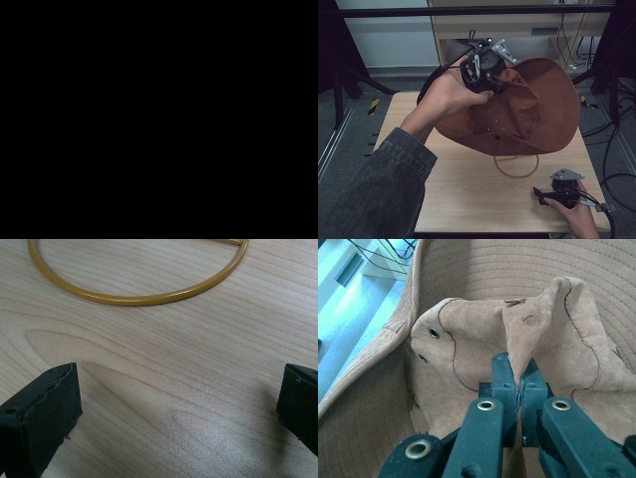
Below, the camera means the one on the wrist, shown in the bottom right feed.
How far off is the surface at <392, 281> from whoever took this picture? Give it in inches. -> 68.3
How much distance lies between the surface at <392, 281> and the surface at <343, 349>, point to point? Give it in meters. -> 0.628
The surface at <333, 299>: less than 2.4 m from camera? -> Yes.
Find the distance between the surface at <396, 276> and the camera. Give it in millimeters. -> 1679
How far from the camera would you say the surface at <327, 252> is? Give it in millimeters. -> 1205
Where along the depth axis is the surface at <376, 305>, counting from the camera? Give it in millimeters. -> 1678
